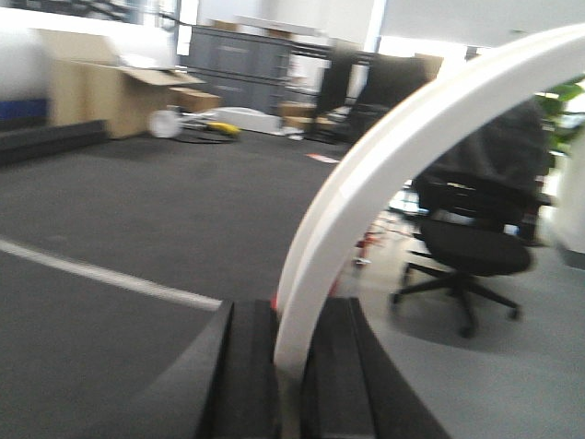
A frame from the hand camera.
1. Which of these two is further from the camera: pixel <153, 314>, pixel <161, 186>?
pixel <161, 186>
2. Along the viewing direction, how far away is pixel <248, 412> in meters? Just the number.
0.08
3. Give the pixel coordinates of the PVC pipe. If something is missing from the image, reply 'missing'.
<315, 248>
